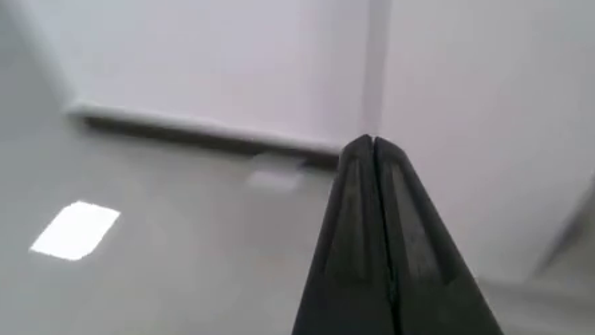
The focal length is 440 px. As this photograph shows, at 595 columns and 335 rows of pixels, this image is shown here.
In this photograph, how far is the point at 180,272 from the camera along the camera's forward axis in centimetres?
75.1

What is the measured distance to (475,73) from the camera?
0.313 m

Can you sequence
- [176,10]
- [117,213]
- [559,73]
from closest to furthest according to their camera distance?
[559,73] → [176,10] → [117,213]

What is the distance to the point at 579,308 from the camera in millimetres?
544

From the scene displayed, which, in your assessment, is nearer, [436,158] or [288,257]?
[436,158]

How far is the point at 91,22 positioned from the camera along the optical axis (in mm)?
632

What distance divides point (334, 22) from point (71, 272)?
0.594 meters

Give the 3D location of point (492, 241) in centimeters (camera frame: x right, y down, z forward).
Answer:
(19.7, 7.5, 42.4)

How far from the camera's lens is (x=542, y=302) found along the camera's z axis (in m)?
0.556

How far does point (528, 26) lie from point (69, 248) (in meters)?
0.788

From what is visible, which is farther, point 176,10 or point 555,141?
point 176,10

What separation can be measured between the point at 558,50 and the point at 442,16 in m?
0.084

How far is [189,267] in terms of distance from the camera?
0.758 m

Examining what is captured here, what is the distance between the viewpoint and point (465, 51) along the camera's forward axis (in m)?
0.304

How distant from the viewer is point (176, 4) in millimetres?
581

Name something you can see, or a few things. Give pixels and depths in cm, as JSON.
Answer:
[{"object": "shiny floor", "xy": [73, 257], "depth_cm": 78.2}]

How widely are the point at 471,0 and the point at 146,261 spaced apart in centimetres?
67.0

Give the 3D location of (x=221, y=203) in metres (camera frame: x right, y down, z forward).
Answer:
(-0.139, 0.066, 0.836)
